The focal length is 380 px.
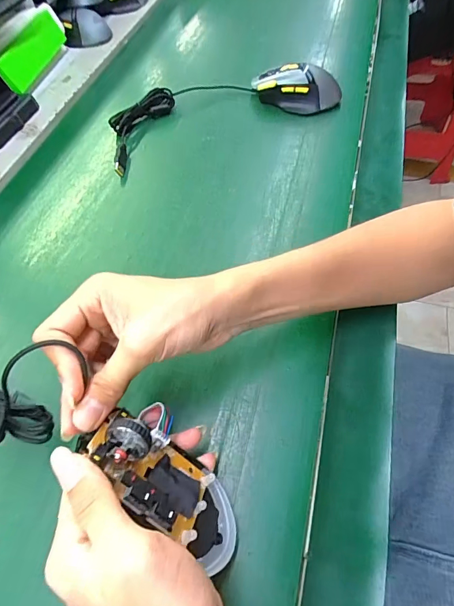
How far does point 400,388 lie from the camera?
0.393 meters

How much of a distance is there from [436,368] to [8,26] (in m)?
0.724

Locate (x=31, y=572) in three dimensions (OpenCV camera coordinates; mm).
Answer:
(-127, 175, 260)

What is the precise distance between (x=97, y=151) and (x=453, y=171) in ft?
4.833

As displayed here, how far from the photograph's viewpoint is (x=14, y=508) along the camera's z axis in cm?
28.0

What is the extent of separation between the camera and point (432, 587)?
31.1 centimetres

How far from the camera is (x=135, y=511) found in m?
0.217

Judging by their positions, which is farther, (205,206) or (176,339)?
(205,206)

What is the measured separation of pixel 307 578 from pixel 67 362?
201 millimetres

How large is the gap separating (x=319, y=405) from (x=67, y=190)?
360 mm

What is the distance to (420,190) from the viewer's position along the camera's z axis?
56.51 inches

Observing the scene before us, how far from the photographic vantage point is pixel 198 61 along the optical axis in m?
1.103

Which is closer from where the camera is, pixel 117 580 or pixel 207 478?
pixel 117 580

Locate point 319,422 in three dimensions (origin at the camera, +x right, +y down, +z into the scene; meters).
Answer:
(0.072, 0.093, 0.298)

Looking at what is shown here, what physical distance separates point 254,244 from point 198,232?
0.060m

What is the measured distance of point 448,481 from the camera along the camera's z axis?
1.112ft

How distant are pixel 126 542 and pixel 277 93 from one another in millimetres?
512

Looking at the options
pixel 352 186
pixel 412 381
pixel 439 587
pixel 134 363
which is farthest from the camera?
pixel 352 186

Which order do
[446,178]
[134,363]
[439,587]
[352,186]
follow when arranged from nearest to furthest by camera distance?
[134,363] < [439,587] < [352,186] < [446,178]

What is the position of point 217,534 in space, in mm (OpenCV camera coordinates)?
(-6, 145, 246)

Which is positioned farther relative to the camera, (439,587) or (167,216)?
(167,216)

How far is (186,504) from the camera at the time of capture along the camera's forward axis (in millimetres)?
235

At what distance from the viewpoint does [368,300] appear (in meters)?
0.317
